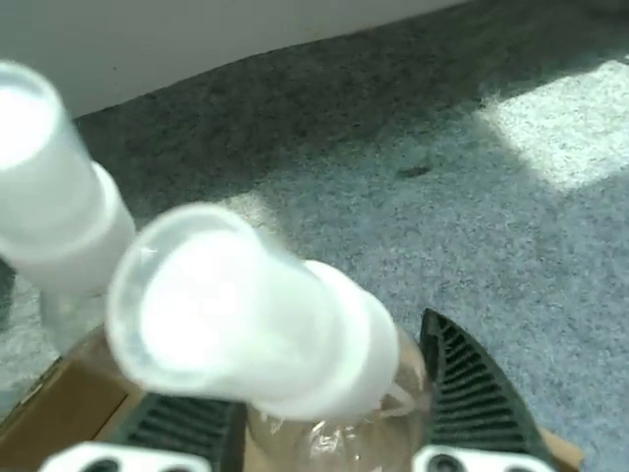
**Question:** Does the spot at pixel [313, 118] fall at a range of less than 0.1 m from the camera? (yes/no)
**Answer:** no

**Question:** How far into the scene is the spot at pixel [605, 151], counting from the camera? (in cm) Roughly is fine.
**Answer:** Along the camera's viewing axis, the spot at pixel [605, 151] is 24 cm out.

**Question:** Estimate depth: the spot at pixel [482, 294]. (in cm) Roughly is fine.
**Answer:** The distance between the lens and the spot at pixel [482, 294] is 20 cm.

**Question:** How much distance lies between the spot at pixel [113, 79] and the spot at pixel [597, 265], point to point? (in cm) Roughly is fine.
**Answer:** Measured point to point, the spot at pixel [113, 79] and the spot at pixel [597, 265] are 28 cm apart.

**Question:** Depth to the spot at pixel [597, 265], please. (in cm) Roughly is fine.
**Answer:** The spot at pixel [597, 265] lies at roughly 20 cm from the camera.

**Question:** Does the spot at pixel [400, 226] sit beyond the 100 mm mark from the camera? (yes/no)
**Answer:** yes

